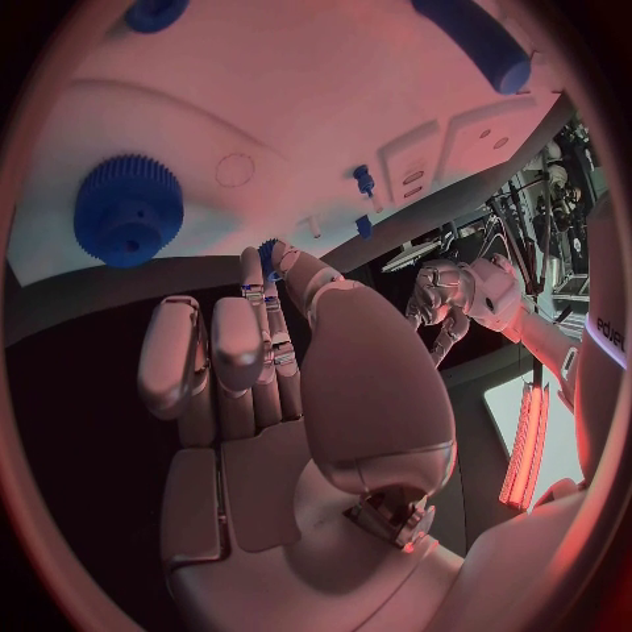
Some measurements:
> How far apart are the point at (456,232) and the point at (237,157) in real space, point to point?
Approximately 137.4 cm.
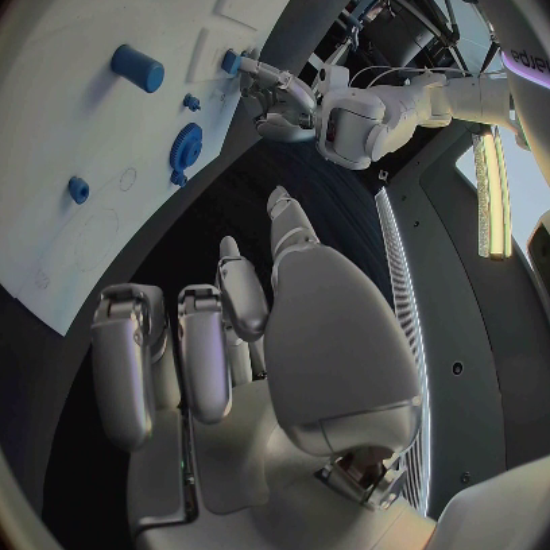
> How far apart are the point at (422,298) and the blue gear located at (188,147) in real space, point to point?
Approximately 193.2 cm.
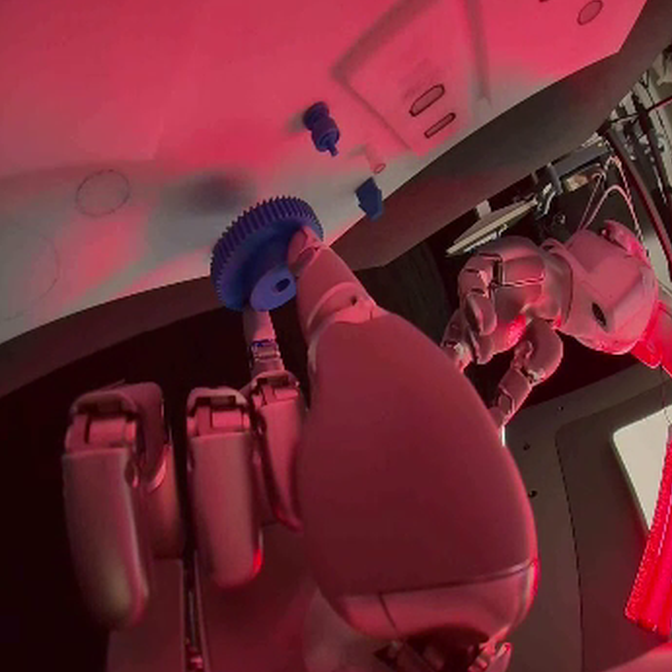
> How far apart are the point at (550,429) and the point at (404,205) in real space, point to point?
Approximately 266.9 cm.
